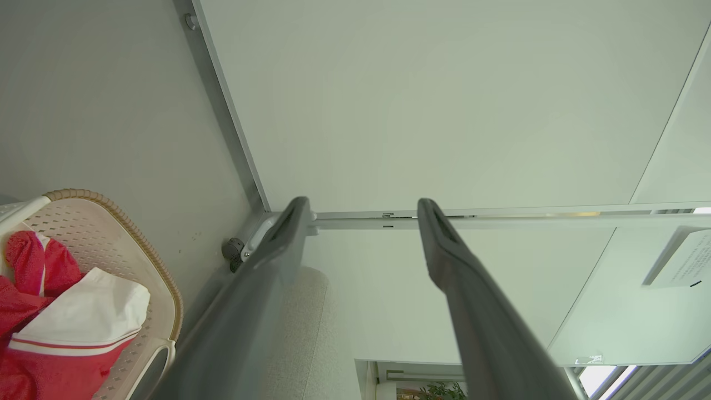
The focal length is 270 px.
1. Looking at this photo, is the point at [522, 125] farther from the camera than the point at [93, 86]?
Yes.
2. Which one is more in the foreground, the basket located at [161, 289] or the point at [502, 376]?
point at [502, 376]
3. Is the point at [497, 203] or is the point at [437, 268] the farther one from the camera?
point at [497, 203]
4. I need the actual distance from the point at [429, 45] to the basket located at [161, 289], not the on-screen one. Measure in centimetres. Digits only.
70.7
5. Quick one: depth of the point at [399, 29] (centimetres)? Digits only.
59.8
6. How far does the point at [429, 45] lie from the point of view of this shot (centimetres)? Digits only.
61.0
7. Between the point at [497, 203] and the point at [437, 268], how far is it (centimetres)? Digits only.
86.3
